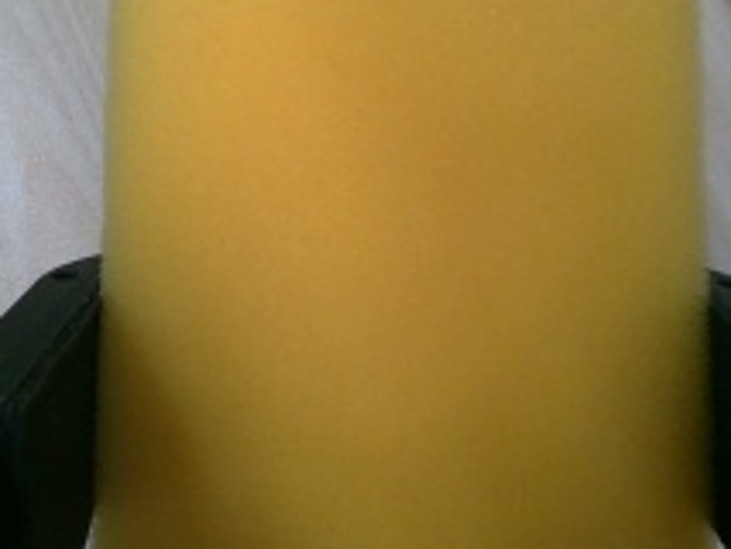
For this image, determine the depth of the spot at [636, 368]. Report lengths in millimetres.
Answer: 82 millimetres.
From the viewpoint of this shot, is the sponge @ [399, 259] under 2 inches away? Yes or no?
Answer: no
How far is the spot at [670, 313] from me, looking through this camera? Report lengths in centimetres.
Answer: Roughly 8.3 centimetres from the viewpoint.
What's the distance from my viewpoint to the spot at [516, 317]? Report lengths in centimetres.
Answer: Roughly 8.0 centimetres.
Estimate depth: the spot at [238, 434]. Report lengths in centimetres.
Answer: It's about 7.8 centimetres away.
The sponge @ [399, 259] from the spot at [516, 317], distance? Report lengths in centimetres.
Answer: 1.4 centimetres or so.
